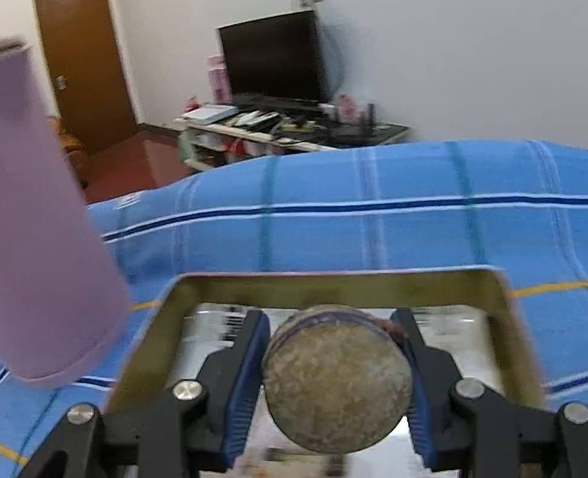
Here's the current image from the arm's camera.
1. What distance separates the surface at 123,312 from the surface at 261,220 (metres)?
0.13 m.
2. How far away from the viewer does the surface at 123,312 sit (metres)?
0.27 m.
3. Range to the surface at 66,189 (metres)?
0.23 m.
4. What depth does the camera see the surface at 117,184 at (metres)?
2.82 m.
